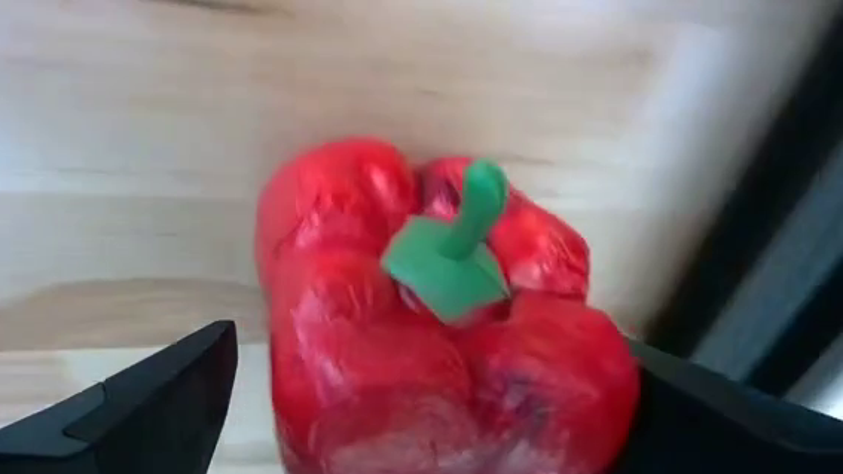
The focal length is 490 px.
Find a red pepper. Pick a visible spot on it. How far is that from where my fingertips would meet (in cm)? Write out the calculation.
Where the fingertips would meet: at (409, 349), depth ≈ 10.9 cm
Red pepper: at (454, 416), depth ≈ 7.0 cm
Forward = object depth - fingertip depth = 7.0 - 10.9 = -3.9 cm
Right of the fingertips ≈ 0.3 cm
Down from the fingertips ≈ 0.3 cm
Distance = sqrt(forward^2 + right^2 + down^2) = sqrt((-3.9)^2 + 0.3^2 + 0.3^2) = 3.9 cm
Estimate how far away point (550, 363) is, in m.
0.069
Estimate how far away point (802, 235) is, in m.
0.131
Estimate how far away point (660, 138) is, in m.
0.126
